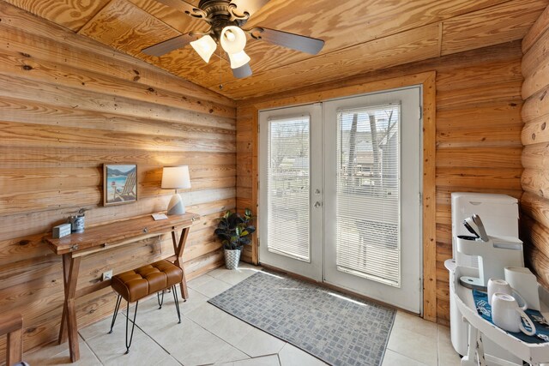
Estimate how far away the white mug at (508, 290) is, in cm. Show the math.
Opposite edges: (487, 298), (527, 303)
Physical span ≈ 20.5 cm
Span in pixels = sqrt((527 - 487)^2 + (303 - 298)^2) = 40 px
Focal length ≈ 250 px
Distance = focal length * physical span / span in pixels = 250 * 20.5 / 40 = 128.1 cm
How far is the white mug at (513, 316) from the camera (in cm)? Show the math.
Opposite edges: (492, 320), (531, 320)
Physical span ≈ 17.8 cm
Span in pixels = 531 - 492 = 39 px
Distance = focal length * physical span / span in pixels = 250 * 17.8 / 39 = 114.1 cm
